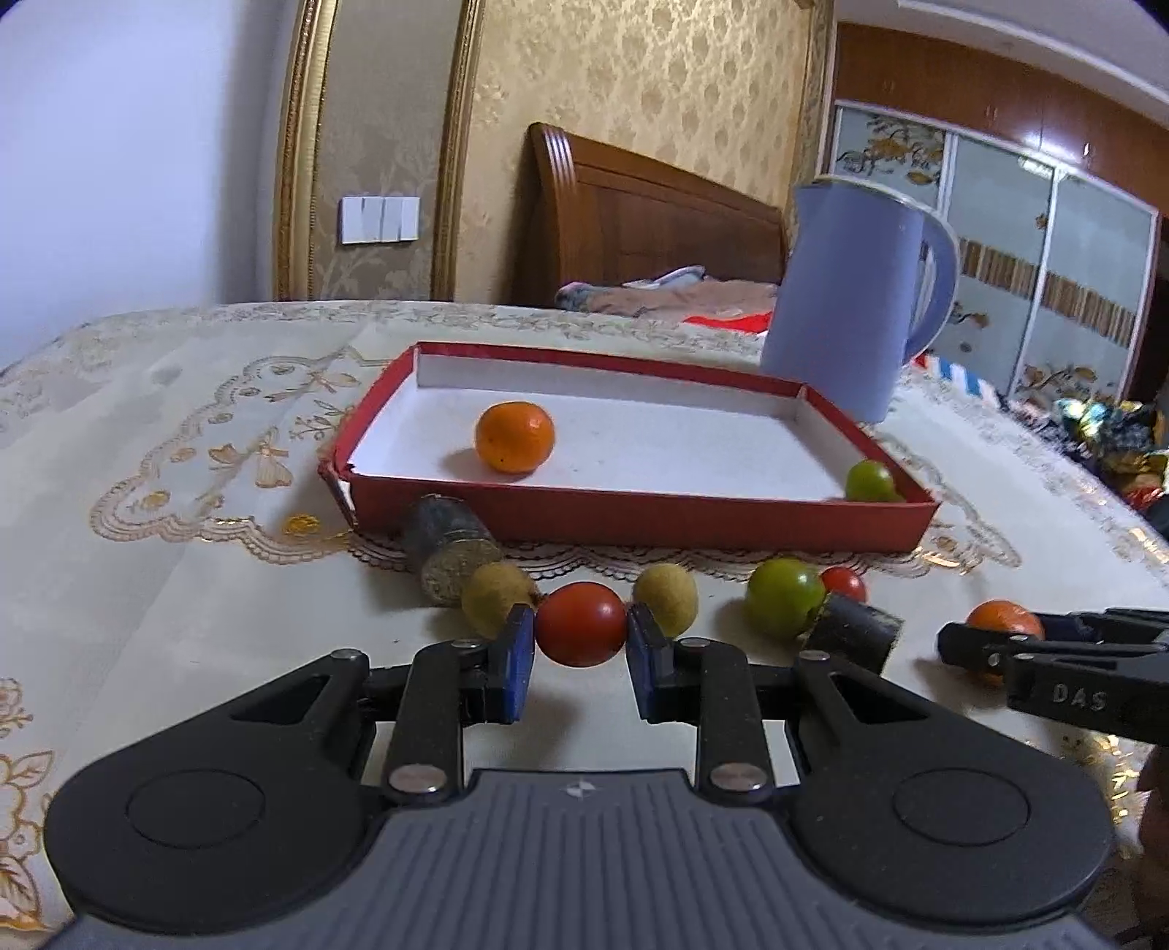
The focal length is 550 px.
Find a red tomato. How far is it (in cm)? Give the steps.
Location: (581, 623)
Edge pixels: (581, 582), (581, 668)
Apparent size = 668 - 582 = 86 px
Real size ≈ 2.4 cm
Distance from the camera = focal length · real size / apparent size = 550 · 2.4 / 86 = 15.3 cm
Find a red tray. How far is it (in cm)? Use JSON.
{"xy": [658, 516], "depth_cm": 24.4}
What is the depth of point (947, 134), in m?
2.368
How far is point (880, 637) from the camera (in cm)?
17.5
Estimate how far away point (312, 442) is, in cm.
30.3
